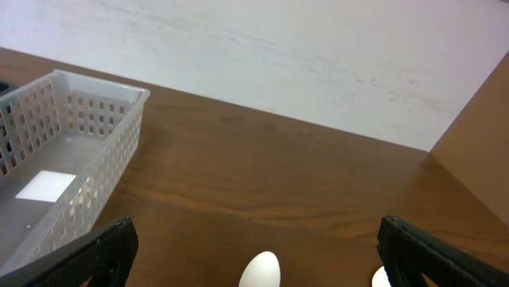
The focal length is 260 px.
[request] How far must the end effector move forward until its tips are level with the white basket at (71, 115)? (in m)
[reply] 0.264
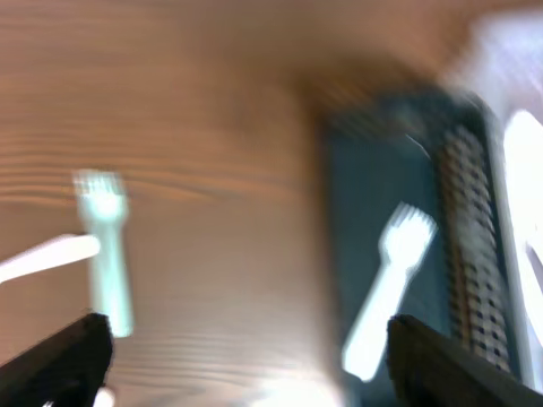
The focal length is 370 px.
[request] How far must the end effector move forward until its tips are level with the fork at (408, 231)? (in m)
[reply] 0.229
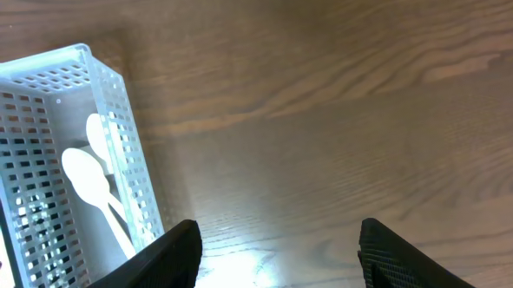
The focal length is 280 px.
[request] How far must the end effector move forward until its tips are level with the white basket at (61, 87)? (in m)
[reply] 0.281
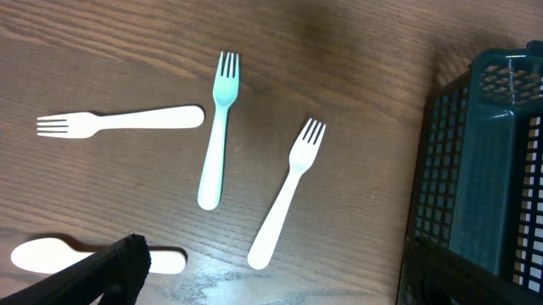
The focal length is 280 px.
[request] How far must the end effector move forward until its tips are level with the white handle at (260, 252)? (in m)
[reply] 0.136
